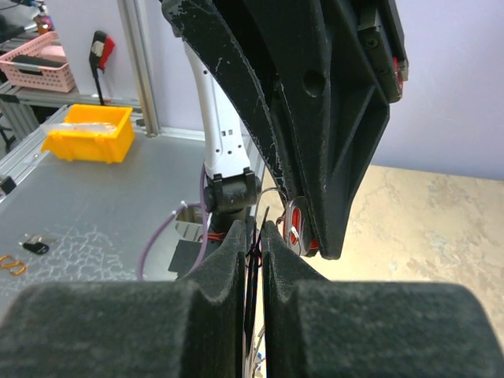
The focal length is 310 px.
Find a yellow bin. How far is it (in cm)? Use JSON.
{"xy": [100, 146], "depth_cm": 67.5}
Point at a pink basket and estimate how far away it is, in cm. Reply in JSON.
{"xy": [35, 66], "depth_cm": 94.0}
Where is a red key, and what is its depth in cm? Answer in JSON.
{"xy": [296, 224], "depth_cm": 12.9}
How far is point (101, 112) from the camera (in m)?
0.736
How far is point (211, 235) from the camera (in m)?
0.569
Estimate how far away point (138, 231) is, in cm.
58.3
